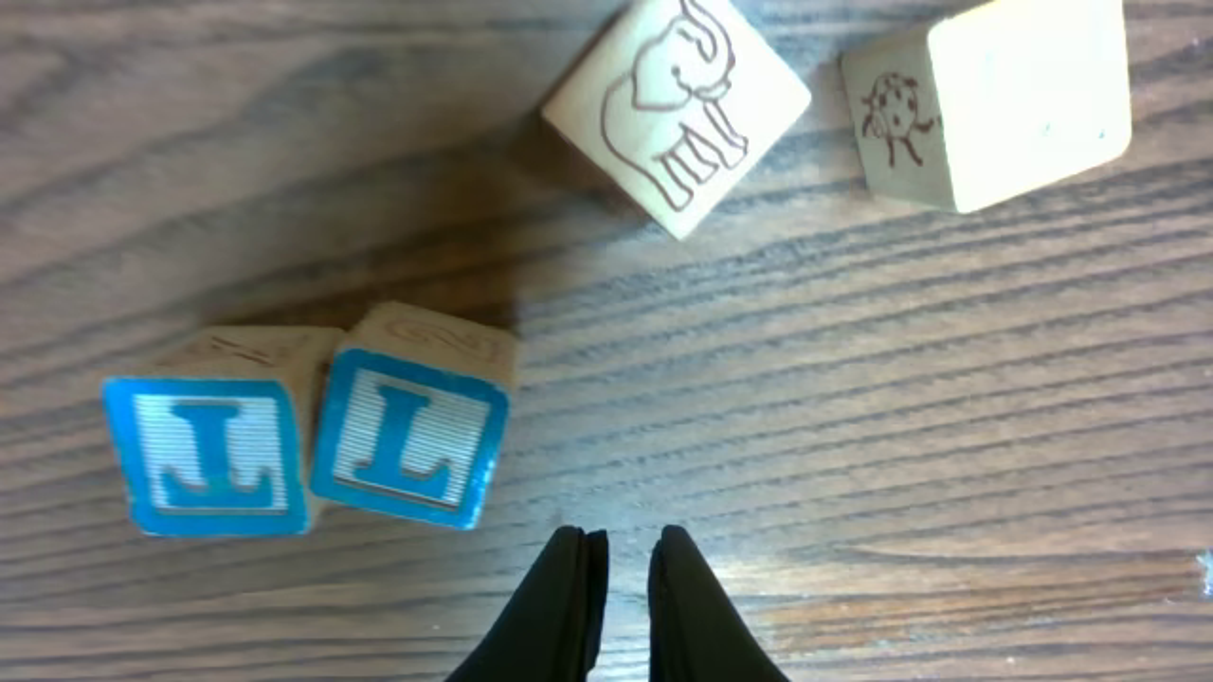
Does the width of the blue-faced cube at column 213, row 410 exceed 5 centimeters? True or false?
false
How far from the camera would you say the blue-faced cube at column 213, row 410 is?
about 10.1 centimeters
